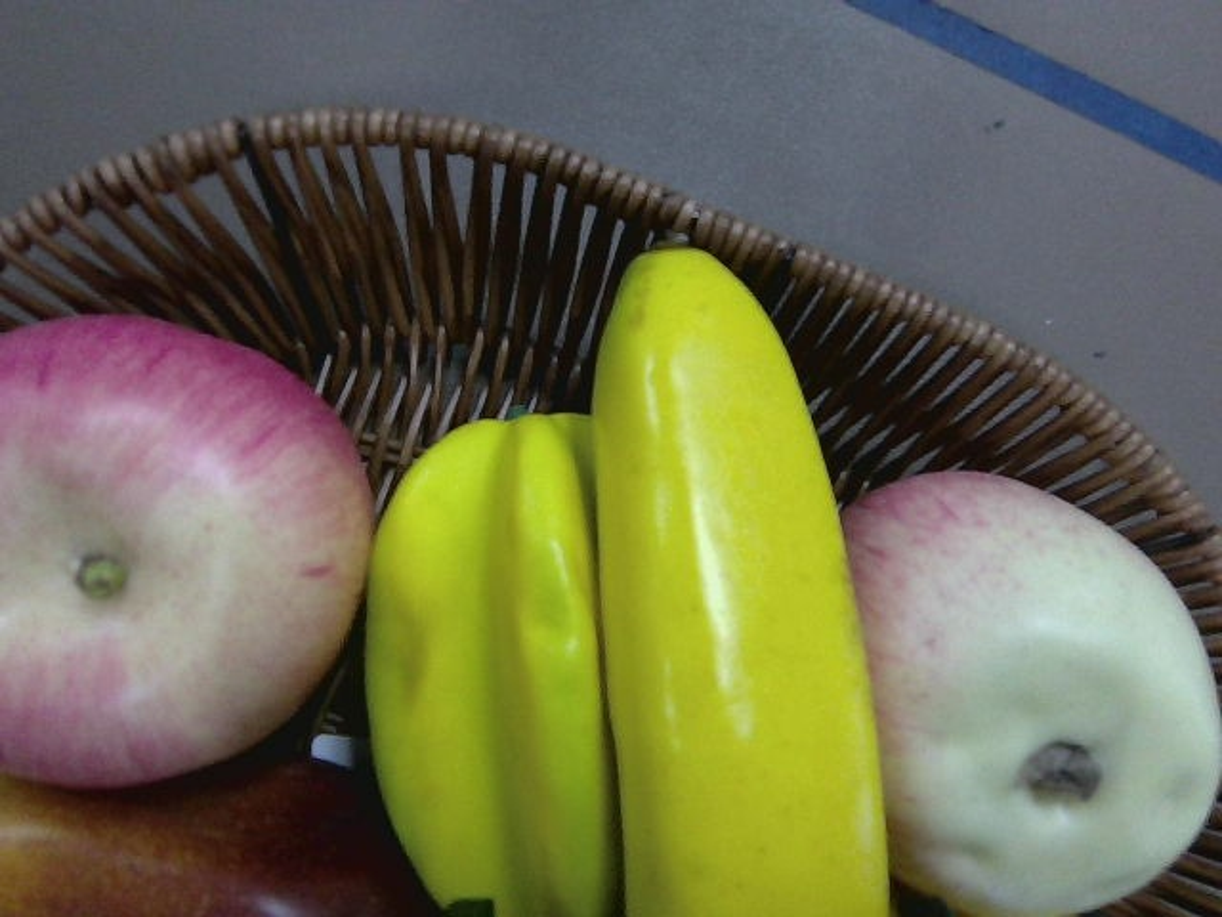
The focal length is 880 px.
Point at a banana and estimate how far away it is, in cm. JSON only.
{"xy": [732, 639], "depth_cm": 11.0}
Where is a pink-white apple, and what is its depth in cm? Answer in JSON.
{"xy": [188, 501], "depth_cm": 13.7}
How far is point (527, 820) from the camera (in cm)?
12.8
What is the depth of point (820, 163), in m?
0.218
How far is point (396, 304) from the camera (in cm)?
19.5
